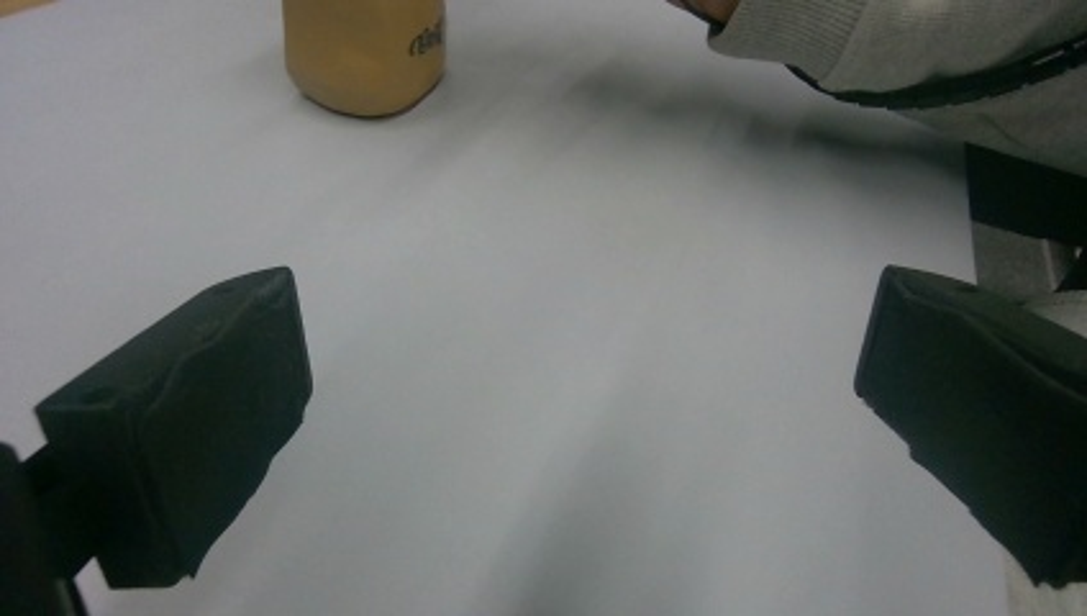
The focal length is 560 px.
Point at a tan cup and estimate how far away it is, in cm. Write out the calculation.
Location: (365, 44)
Edge pixels: (288, 59), (444, 59)
Size in the image = 444 - 288 = 156 px
True size ≈ 7.5 cm
Depth = focal length * true size / size in the image = 560 * 7.5 / 156 = 26.9 cm
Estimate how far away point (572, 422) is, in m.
0.182
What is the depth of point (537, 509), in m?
0.162
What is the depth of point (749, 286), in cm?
23.5
